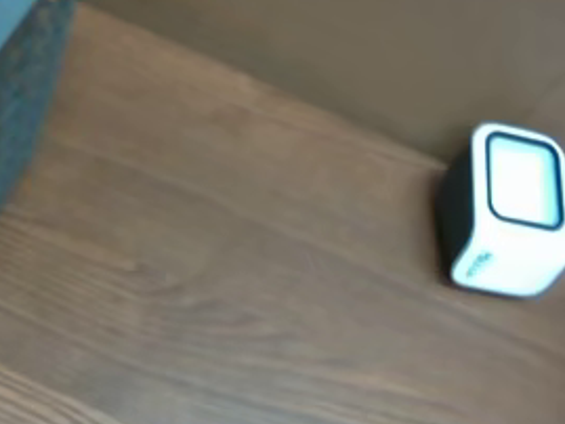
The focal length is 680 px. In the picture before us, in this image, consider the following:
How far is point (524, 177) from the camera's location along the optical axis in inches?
24.10

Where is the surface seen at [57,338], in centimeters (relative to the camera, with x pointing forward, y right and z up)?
(46.3, -15.9, -9.0)

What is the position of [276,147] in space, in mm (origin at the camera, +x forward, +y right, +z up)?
(646, -9, 59)

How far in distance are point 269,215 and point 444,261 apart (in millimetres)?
164

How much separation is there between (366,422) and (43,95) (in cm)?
33.0

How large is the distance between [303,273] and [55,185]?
0.709 ft

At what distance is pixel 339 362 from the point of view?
537 millimetres

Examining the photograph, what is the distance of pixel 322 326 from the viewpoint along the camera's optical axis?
550mm

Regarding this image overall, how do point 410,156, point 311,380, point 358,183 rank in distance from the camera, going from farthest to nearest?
1. point 410,156
2. point 358,183
3. point 311,380

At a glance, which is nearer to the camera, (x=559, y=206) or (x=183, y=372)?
(x=183, y=372)

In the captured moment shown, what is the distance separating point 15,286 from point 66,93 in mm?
202

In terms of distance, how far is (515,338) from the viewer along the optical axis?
24.14 inches

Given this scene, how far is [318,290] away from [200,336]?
4.45 inches

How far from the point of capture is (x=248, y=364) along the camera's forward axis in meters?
0.507

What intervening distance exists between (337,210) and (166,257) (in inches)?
6.69

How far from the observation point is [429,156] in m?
0.710

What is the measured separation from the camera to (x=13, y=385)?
1.421ft

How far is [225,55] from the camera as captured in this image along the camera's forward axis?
0.688 m

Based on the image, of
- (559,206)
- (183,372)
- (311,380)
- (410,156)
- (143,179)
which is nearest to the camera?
(183,372)

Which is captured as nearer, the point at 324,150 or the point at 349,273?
the point at 349,273

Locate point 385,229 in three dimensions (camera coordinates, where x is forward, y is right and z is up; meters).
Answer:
(0.634, 0.089, -0.017)

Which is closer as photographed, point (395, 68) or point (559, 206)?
point (559, 206)

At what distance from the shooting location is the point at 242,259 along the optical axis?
56.0 centimetres
